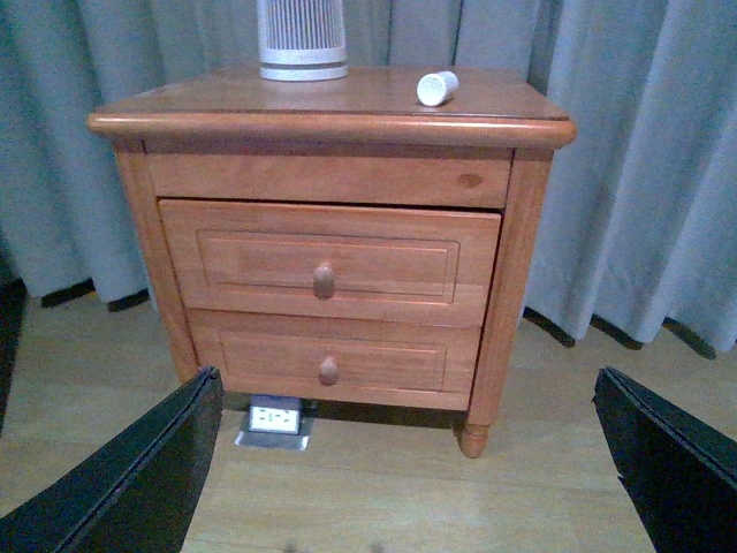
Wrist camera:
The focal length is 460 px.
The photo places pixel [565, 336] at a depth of 95cm.
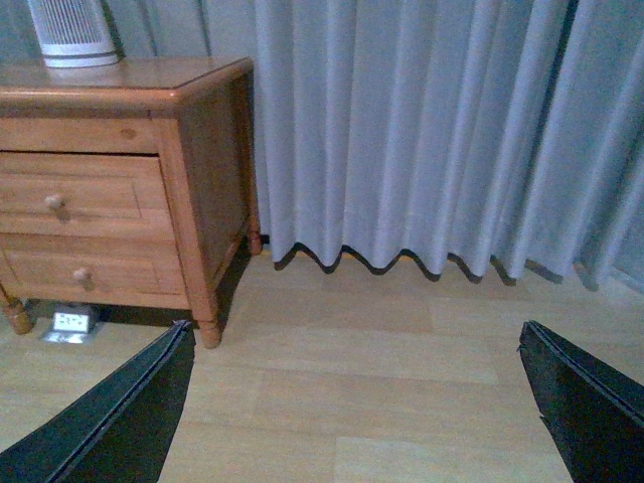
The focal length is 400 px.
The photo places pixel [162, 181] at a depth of 59cm.
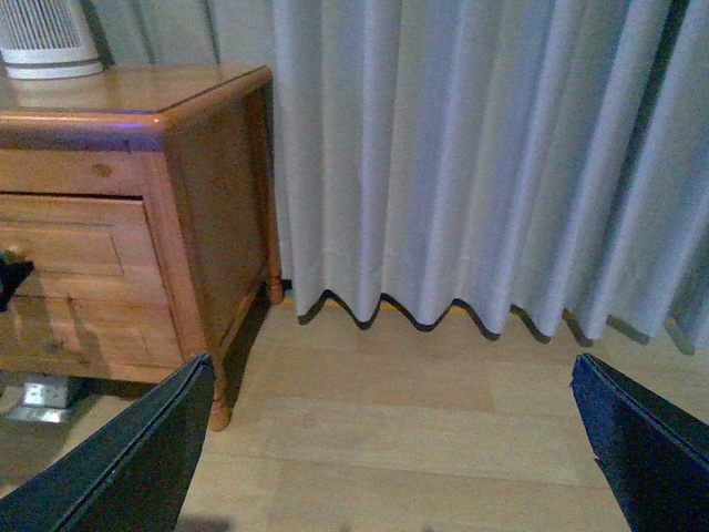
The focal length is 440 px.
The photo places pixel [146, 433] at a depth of 7cm.
